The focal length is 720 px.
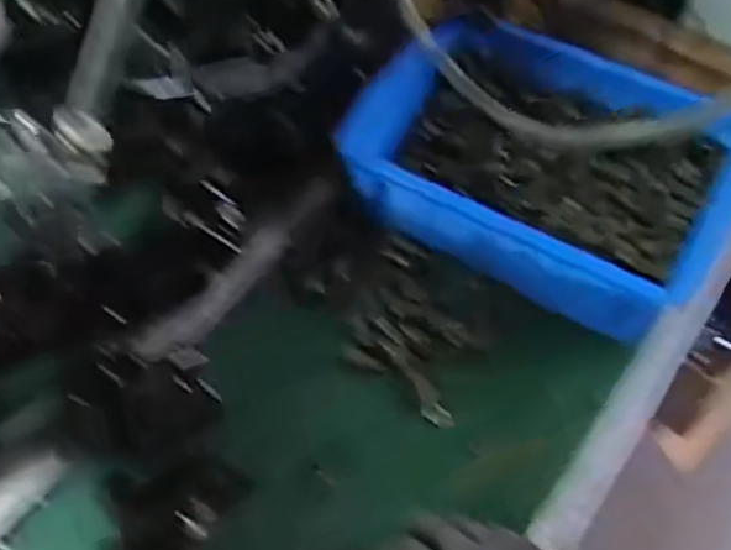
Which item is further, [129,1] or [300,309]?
[300,309]

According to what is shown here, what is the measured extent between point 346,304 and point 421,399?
0.278ft

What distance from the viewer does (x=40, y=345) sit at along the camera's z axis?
16.99 inches

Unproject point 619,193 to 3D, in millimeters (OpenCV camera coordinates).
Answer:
(180, -58, 514)

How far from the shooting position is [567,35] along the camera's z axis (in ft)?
1.87

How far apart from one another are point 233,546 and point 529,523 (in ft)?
0.56

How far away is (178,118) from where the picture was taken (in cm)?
48.9

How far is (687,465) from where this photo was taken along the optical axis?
106.5 centimetres

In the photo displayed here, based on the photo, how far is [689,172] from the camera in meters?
0.49

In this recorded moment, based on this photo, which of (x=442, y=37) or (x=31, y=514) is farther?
(x=442, y=37)

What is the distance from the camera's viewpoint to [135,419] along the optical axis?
40.6cm

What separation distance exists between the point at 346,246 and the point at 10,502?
26.2 centimetres

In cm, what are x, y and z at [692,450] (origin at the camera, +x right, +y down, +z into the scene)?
(47.6, 25.6, 104.2)

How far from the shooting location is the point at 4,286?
16.82 inches

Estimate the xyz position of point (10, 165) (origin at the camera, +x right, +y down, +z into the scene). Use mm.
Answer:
(-165, -51, 339)

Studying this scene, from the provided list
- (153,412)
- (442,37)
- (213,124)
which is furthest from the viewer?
(442,37)

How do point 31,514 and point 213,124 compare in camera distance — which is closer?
point 31,514

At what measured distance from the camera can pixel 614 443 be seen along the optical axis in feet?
1.45

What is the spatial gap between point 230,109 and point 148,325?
0.516 ft

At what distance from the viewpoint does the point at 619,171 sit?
0.51m

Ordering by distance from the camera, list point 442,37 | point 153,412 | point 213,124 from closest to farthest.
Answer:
1. point 153,412
2. point 213,124
3. point 442,37

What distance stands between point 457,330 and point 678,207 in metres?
0.17

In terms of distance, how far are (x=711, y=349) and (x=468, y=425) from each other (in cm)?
67.8
